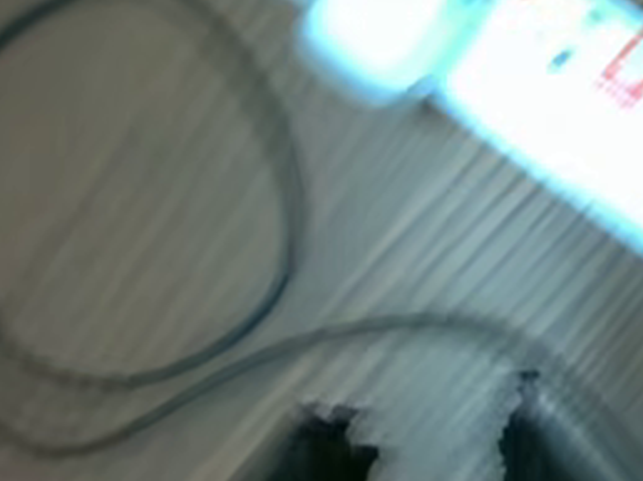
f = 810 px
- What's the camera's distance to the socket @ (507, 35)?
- It's 28.2 centimeters away.
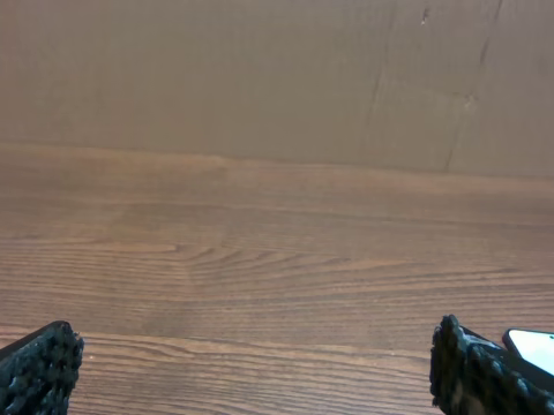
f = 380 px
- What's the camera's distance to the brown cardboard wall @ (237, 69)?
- It's 55.7 centimeters away.
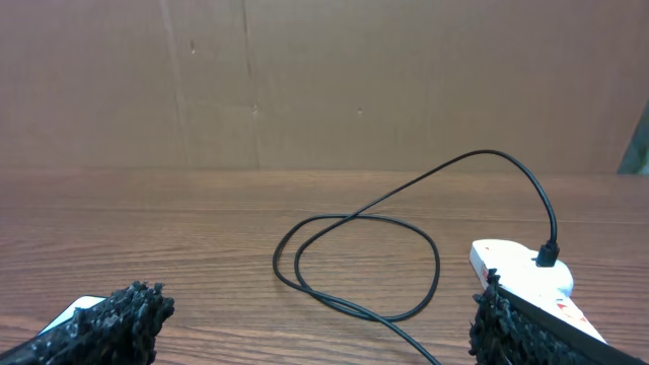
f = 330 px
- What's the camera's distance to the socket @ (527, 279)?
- It's 28.0 centimeters away.
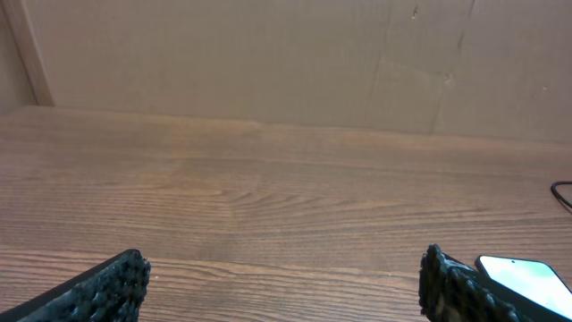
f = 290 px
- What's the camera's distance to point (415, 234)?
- It's 35.2 centimeters away.
